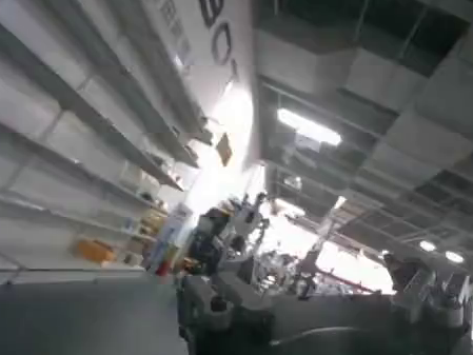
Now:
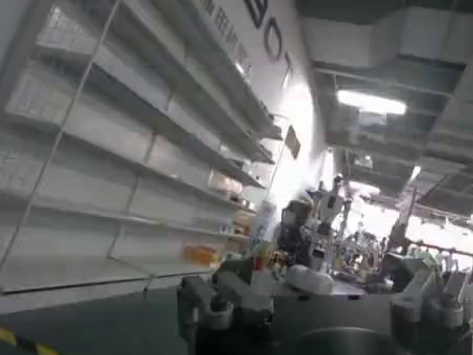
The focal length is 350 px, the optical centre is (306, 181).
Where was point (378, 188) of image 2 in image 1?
[303, 210]
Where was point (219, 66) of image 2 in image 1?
[156, 56]
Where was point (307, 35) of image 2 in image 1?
[258, 48]
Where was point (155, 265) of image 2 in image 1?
[31, 256]
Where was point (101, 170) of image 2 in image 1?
out of view
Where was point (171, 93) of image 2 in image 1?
[92, 70]
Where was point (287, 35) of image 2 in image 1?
[237, 42]
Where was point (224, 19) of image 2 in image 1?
[172, 10]
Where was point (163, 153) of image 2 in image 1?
[69, 133]
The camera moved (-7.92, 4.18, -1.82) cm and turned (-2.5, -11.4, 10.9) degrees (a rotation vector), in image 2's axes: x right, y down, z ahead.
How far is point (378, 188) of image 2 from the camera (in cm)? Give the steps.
In image 1: (303, 210)
Lens distortion: small
With the camera's turn undone = (303, 210) rotated by (2.5, 11.4, -10.9) degrees = (377, 188)
Parallax in x = 377 - 378 = -1 px, too small to triangulate
Depth by eye: about 845.5 cm
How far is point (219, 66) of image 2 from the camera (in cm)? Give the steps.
In image 1: (156, 56)
Lens distortion: small
With the camera's turn undone = (156, 56) rotated by (2.5, 11.4, -10.9) degrees = (210, 70)
Parallax in x = 210 - 219 = -9 px, too small to triangulate
Depth by eye: about 273.6 cm
